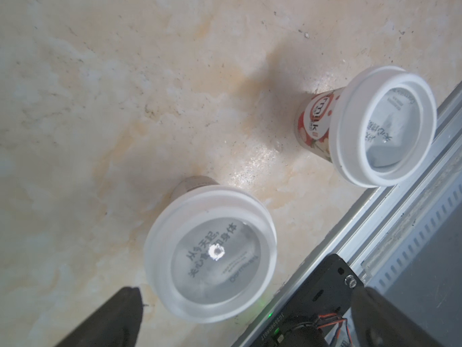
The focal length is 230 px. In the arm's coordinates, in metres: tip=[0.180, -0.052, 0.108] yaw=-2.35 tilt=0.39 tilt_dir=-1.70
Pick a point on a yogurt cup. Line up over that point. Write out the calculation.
Yogurt cup: pixel (211, 253)
Going straight down, the gripper lands at: (222, 250)
Offset right in the image: about -0.006 m
Offset up in the image: about 0.000 m
Image right, in the arm's axes = (cos(yaw), sin(yaw)) = (cos(-2.35), sin(-2.35)) = (-0.703, -0.711)
Image up, in the arm's axes = (-sin(yaw), cos(yaw)) = (0.711, -0.703)
Move = offset right * image right + offset up * image up = -0.006 * (-0.703, -0.711) + 0.000 * (0.711, -0.703) = (0.004, 0.004) m
New position = tip + move = (0.180, -0.052) + (0.004, 0.004) = (0.184, -0.048) m
Distance to move = sqrt(0.004^2 + 0.004^2) = 0.006 m
Lined up before moving (within 0.02 m)? 0.006 < 0.02, so yes
